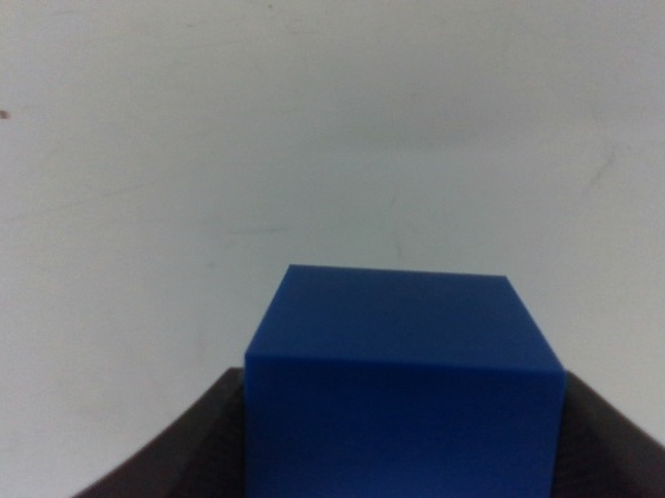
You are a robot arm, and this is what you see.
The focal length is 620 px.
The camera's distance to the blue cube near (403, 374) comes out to 10 centimeters.
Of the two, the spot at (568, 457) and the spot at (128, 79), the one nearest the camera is the spot at (568, 457).
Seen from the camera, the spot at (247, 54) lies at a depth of 23 centimeters.
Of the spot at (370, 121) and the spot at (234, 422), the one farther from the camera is the spot at (370, 121).
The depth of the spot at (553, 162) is 23 centimeters.
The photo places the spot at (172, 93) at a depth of 23 centimeters.
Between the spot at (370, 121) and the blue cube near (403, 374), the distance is 14 centimeters.
